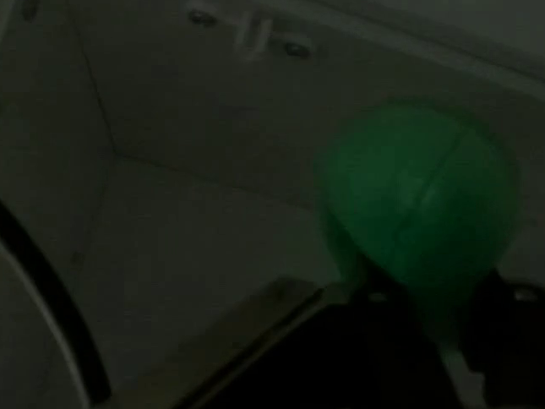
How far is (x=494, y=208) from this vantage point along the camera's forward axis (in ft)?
0.46

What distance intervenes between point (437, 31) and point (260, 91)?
0.272 feet

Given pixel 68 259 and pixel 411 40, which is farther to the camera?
pixel 68 259

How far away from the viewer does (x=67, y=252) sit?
352mm

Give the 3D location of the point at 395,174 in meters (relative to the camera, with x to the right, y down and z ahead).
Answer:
(0.028, -0.007, 0.141)

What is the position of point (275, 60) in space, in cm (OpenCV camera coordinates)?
(0.1, -4.9, 21.2)

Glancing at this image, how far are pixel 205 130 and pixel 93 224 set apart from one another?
0.13m

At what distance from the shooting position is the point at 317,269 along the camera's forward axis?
1.471 feet

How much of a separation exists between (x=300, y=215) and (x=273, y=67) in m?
0.24

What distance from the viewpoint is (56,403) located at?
0.39 metres

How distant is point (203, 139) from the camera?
33.6cm

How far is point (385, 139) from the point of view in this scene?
145 mm

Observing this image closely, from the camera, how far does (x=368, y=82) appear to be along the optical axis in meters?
0.21

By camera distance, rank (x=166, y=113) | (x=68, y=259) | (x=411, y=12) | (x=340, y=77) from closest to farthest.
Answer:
(x=411, y=12) < (x=340, y=77) < (x=166, y=113) < (x=68, y=259)

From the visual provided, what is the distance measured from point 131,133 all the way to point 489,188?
0.26 meters

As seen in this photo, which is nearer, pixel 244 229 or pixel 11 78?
pixel 11 78

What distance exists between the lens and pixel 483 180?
0.14 m

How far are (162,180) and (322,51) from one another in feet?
0.83

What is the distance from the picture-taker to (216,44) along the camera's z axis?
0.689ft

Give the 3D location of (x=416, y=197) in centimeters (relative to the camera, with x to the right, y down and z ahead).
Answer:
(3.2, -0.2, 13.8)

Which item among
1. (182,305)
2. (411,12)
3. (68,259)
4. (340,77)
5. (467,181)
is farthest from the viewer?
(182,305)

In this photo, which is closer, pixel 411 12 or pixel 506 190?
pixel 506 190

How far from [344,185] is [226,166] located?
0.784 ft
